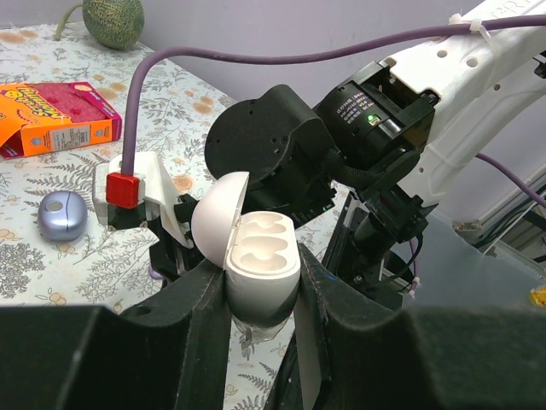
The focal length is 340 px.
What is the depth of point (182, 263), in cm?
24.6
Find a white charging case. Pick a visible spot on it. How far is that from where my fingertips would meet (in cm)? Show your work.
Where the fingertips would meet: at (263, 248), depth ~ 14.9 cm
White charging case: at (254, 243), depth ~ 11.4 cm
Ahead = object depth - fingertip depth = 11.4 - 14.9 = -3.5 cm
Right of the fingertips ~ -0.3 cm
Down from the fingertips ~ -0.6 cm
Distance = sqrt(ahead**2 + right**2 + down**2) = sqrt((-3.5)**2 + (-0.3)**2 + (-0.6)**2) = 3.6 cm
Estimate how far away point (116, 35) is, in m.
0.667
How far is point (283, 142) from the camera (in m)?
0.187
